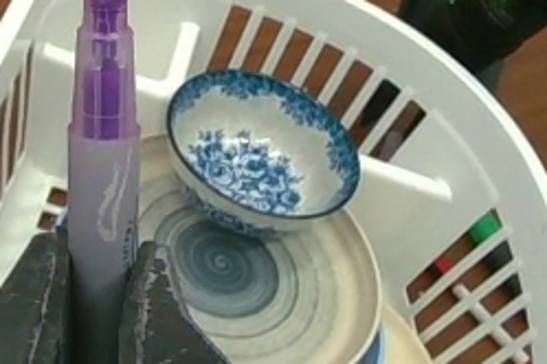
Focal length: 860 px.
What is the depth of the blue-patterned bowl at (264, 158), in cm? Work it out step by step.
True size ≈ 11.1 cm
Opposite edges: (201, 76), (313, 219)
Size in the image = √((313 − 201)² + (219 − 76)²) = 182 px
Depth = focal length × true size / size in the image = 860 × 11.1 / 182 = 52.5 cm
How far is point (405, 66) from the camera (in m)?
0.541
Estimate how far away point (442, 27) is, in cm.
59.4
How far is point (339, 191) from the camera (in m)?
0.498
